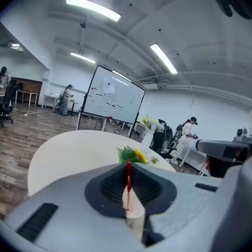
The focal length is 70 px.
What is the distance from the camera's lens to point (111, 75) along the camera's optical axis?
4.077ft

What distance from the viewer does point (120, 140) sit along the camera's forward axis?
83.1cm

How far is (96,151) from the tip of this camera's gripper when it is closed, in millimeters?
454

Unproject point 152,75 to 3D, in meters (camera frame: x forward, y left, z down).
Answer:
(3.695, -1.526, -2.981)

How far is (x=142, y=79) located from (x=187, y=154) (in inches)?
163.04

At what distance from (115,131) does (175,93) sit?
11.547 feet

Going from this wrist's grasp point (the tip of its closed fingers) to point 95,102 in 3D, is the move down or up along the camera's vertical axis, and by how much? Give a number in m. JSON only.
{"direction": "up", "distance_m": 0.481}

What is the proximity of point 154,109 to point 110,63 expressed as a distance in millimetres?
3517

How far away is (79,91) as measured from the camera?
395.0 cm

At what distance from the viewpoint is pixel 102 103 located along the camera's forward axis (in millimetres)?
1335

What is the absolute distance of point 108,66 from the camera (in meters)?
3.718

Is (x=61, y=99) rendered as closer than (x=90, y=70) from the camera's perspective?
Yes

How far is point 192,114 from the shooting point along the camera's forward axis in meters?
2.352

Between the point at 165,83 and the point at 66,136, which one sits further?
the point at 165,83

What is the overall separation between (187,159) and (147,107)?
335.4cm

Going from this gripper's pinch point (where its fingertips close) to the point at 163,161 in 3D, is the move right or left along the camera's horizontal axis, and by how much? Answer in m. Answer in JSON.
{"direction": "right", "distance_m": 0.343}

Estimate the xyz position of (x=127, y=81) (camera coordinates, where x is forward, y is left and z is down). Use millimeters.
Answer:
(1413, -20, -950)

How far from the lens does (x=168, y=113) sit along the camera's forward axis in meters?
3.241

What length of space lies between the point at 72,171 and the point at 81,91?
16.747ft

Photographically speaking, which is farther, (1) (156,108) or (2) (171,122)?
(1) (156,108)

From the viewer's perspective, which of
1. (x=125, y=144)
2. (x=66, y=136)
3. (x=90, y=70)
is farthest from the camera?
(x=90, y=70)

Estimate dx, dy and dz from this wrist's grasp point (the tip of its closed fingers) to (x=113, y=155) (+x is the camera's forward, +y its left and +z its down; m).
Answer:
(0.409, 0.105, 0.162)

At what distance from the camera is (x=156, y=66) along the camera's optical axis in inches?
104.53

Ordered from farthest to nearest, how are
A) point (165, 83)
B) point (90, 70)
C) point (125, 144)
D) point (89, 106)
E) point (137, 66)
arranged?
point (90, 70) > point (137, 66) > point (165, 83) > point (89, 106) > point (125, 144)

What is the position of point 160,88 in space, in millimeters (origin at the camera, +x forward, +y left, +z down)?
(3783, -2011, -2211)

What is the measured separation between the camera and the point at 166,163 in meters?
0.604

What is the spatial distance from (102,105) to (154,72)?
3.807 m
